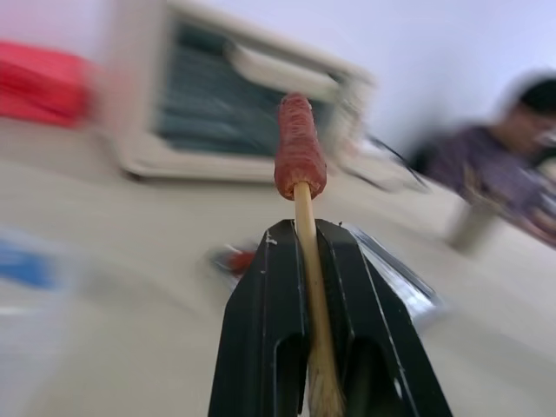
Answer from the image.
Of pixel (116, 156) and the short glossy red-brown sausage seen at (300, 148), which is a longer way from the camera?
Answer: pixel (116, 156)
Work out how far pixel (335, 80) is from the camera's viewpoint.
Answer: about 18.5 in
What's the length of the vector from pixel (148, 290) to pixel (325, 228)?
Answer: about 7.4 in
How far off is pixel (426, 299) from whoever took this picture?
Answer: about 13.7 in
For this image, determine the depth of pixel (325, 228).
Answer: about 3.5 in
Depth check: is pixel (330, 384) in front of pixel (145, 288) from the camera's point of view?
Answer: yes
Find the real distance, not the image one, between pixel (330, 384) and pixel (145, 288).
Answer: about 8.0 in
Distance from camera to pixel (148, 290): does it exceed 7 in?
Answer: yes
